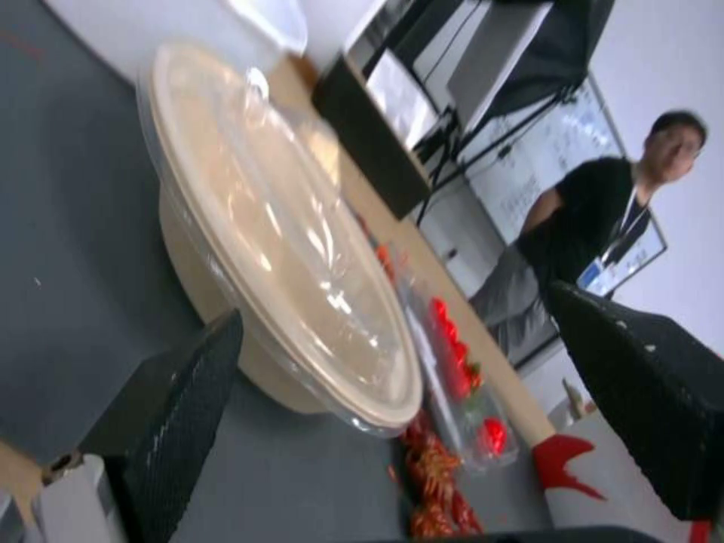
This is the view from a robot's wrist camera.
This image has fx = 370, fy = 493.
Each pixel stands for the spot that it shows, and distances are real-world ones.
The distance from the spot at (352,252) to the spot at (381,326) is 5.2cm.
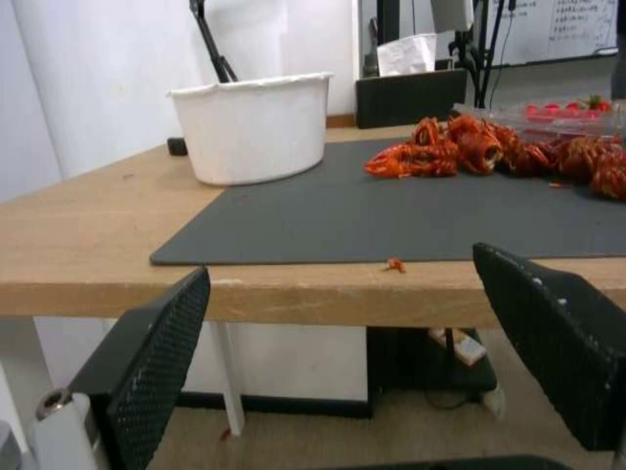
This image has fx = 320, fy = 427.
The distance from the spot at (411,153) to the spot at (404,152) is 0.8cm.
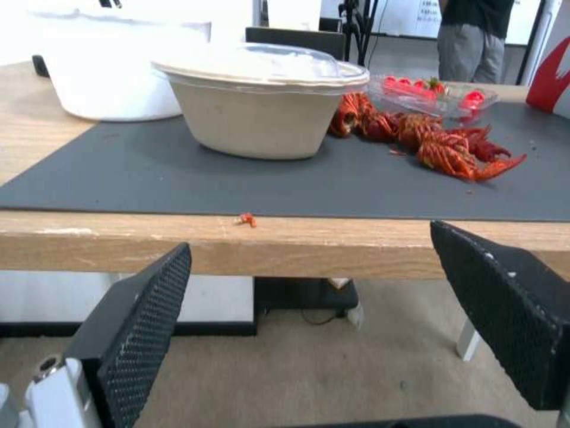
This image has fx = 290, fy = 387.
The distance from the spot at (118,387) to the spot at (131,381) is 0.6cm.
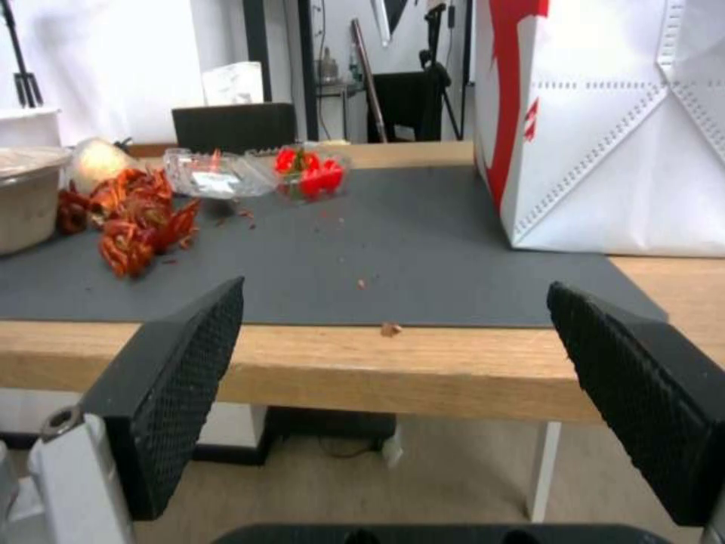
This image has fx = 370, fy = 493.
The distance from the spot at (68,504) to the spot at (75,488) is 0.2cm.
